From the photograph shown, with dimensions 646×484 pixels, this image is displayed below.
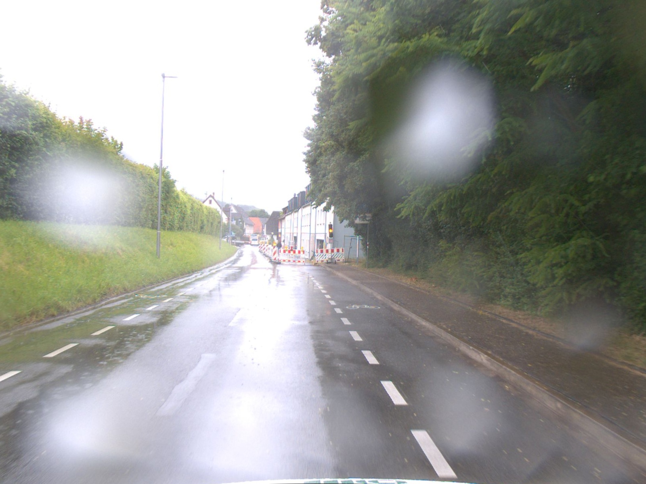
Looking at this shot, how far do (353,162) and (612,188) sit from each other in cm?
1590

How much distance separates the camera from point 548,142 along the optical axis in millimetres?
11281

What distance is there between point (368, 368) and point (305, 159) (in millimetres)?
30976

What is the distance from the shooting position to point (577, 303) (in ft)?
37.1

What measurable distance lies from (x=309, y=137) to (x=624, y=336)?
3112 cm

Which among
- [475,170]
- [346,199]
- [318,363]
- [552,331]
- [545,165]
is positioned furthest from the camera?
[346,199]

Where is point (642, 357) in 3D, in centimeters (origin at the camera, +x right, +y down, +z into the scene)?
(385, 134, 789)

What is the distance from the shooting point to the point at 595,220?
10.8 m

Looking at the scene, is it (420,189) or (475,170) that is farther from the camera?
(420,189)

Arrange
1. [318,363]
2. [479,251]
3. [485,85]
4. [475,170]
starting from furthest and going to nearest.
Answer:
[479,251]
[475,170]
[485,85]
[318,363]

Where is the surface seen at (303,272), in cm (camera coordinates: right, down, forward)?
(-145, 221, 4887)

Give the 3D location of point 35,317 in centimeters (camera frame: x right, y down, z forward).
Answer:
(-517, 129, 1173)

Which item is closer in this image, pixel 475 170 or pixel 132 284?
pixel 475 170

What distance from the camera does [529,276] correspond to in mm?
12905

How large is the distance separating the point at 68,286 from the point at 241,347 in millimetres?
6514

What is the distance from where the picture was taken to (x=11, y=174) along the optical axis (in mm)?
19142

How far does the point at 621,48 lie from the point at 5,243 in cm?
1271

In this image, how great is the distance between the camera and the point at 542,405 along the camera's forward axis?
20.4 feet

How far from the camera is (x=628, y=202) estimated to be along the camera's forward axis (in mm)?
9177

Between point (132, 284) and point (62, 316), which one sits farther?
point (132, 284)

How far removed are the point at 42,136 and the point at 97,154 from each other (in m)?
7.25

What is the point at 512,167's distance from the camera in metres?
11.3

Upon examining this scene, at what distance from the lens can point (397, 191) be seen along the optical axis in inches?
1125
